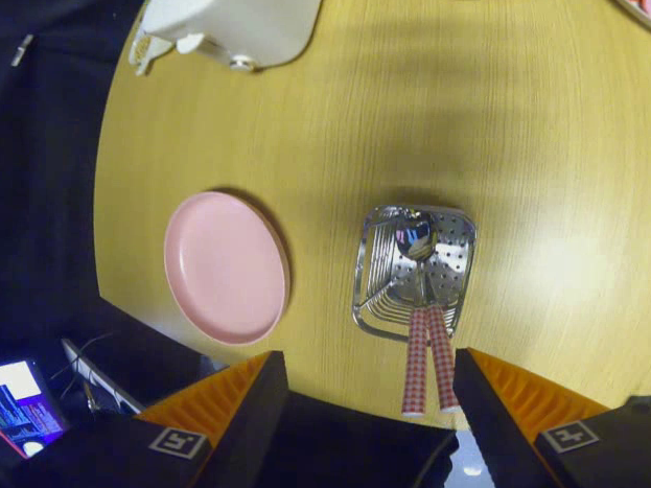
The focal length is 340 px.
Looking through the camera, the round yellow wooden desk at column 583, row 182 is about 21.7cm away.
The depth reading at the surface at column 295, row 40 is 30.5cm.
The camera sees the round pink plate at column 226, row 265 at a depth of 41.8cm.
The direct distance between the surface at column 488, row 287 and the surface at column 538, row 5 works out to 33.0cm.
